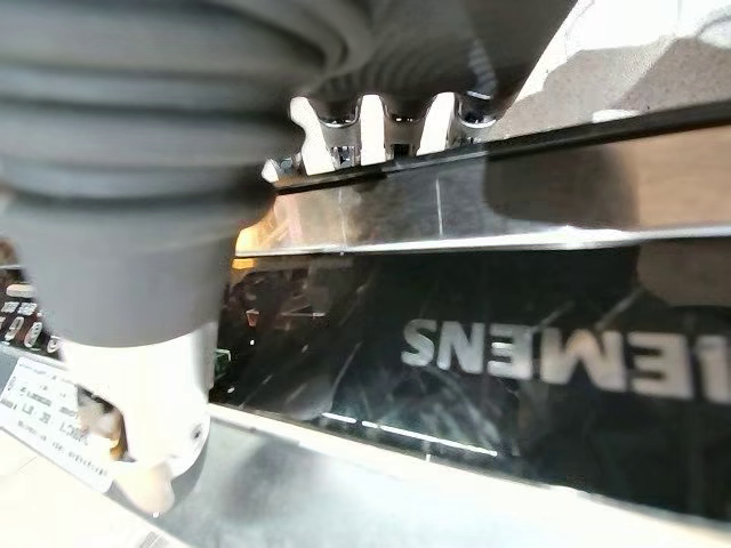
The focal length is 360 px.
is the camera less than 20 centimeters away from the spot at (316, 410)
yes
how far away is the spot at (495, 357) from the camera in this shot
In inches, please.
2.8 inches
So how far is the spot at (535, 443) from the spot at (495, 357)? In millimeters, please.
16 millimeters
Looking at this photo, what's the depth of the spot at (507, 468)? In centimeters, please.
6.4 centimeters
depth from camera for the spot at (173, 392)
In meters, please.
0.075 meters
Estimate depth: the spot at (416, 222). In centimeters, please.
8.7 centimeters
